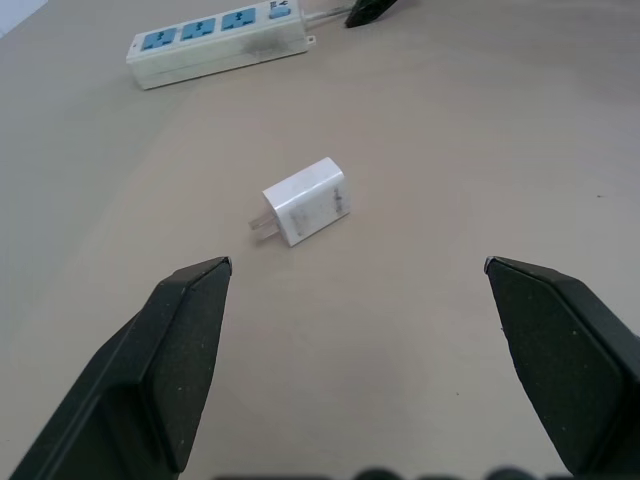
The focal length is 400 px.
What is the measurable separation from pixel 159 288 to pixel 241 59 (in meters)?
0.344

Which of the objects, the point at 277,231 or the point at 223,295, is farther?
the point at 277,231

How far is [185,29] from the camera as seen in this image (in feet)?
1.215

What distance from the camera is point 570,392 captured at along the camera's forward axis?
6.8 centimetres

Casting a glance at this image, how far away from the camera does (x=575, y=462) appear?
69 mm

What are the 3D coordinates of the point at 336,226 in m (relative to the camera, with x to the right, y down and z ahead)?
(0.010, -0.009, 0.236)

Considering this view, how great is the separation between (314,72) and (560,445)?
327 mm

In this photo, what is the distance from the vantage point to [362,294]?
20.4 centimetres

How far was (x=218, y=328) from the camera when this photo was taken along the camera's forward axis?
9.2cm

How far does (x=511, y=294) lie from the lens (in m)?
0.091

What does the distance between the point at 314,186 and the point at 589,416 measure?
0.169 m

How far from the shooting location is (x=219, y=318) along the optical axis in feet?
0.304

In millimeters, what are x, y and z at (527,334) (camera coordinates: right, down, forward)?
(44, 20, 83)

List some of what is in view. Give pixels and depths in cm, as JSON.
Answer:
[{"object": "charger", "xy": [307, 200], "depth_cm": 21.6}]

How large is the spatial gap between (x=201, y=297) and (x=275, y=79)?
30.8cm

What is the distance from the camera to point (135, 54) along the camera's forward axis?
360 millimetres

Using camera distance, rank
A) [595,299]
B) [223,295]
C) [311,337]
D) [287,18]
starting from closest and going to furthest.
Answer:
1. [595,299]
2. [223,295]
3. [311,337]
4. [287,18]

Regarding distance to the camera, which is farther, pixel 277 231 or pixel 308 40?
pixel 308 40
